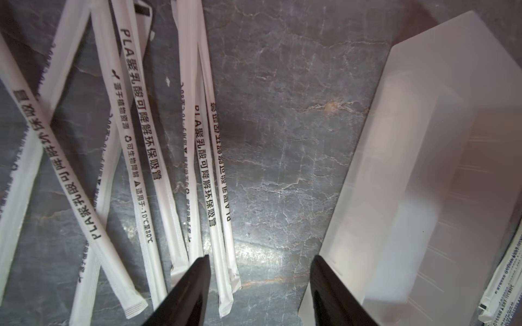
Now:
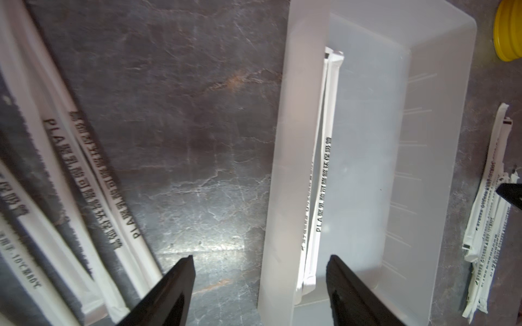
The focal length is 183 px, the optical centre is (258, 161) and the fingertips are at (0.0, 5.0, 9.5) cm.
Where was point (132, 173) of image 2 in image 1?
[237, 164]
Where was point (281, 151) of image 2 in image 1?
[355, 175]
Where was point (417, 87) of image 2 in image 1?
[477, 146]
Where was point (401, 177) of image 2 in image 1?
[444, 225]
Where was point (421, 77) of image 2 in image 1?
[483, 139]
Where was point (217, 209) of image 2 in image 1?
[290, 212]
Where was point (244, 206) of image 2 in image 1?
[310, 216]
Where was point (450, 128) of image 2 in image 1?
[507, 193]
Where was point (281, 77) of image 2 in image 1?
[368, 111]
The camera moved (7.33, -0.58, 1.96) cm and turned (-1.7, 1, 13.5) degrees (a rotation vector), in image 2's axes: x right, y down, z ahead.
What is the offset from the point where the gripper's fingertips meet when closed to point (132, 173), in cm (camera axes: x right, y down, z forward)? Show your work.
In image 1: (237, 164)
Lens distortion: small
Corrected for the turn = (237, 164) rotated by (1.7, -1, -13.5) degrees = (234, 164)
Shift in x = 234 - 132 = 102 px
Pixels from centre = 234 - 258 = -24 px
Depth = (focal length * move right - pixels from centre * move ahead) / shift = (183 * 7.33 - (-24) * 1.96) / 102 = (1341.39 - (-47.04)) / 102 = 1388.43 / 102 = 13.6 cm
Right of the camera = (x - centre x) * depth / focal length = (132 - 258) * 13.6 / 183 = -9.4 cm
Down from the camera = (y - centre y) * depth / focal length = (173 - 161) * 13.6 / 183 = 0.9 cm
From the fingertips = (right, down, depth) - fingertips = (-9.4, 0.9, 13.6) - (0.0, 5.0, 9.5) = (-9.4, -4.1, 4.1) cm
Would the fingertips close on that exact spot? no
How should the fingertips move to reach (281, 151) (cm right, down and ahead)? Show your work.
In image 1: (355, 175)
Lens distortion: small
Corrected for the turn = (355, 175) rotated by (1.7, -1, -13.5) degrees = (351, 147)
Shift in x = 351 - 281 = 70 px
Pixels from centre = 351 - 258 = 93 px
Depth = (focal length * move right - pixels from centre * move ahead) / shift = (183 * 7.33 - 93 * 1.96) / 70 = (1341.39 - 182.28) / 70 = 1159.11 / 70 = 16.6 cm
Right of the camera = (x - centre x) * depth / focal length = (281 - 258) * 16.6 / 183 = 2.1 cm
Down from the camera = (y - centre y) * depth / focal length = (151 - 161) * 16.6 / 183 = -0.9 cm
From the fingertips = (right, down, depth) - fingertips = (2.1, -0.9, 16.6) - (0.0, 5.0, 9.5) = (2.1, -5.9, 7.1) cm
Would the fingertips close on that exact spot? no
